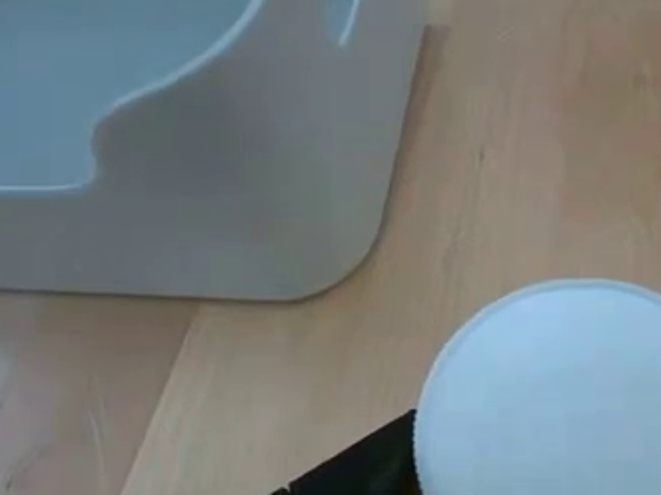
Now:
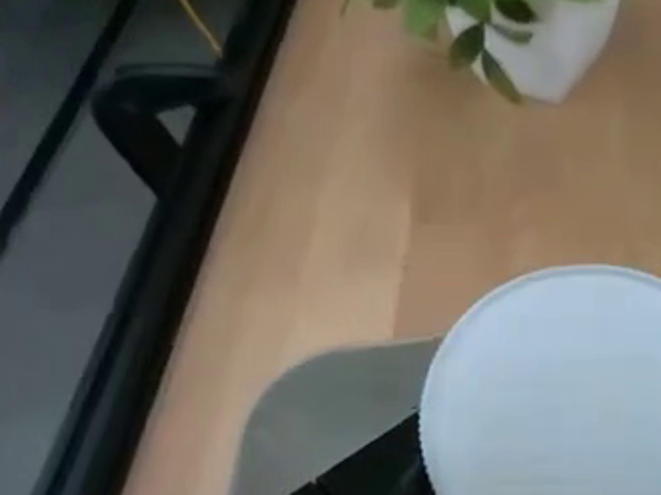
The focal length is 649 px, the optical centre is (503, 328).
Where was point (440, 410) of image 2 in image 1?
moved
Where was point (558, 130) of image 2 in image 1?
out of view
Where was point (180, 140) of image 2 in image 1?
out of view
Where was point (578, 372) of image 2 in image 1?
moved
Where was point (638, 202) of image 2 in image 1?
out of view
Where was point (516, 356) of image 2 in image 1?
moved
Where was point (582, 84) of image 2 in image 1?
out of view
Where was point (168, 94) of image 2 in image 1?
out of view
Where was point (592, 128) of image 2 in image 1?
out of view
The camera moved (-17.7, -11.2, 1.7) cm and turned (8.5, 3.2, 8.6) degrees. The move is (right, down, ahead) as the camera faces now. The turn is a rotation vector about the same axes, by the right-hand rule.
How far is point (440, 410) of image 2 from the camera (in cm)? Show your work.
In image 1: it moved, so can't triangulate
Depth by eye ≈ 8.4 cm
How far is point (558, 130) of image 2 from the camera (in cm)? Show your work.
In image 1: out of view, so can't triangulate
Depth by eye ≈ 31.2 cm
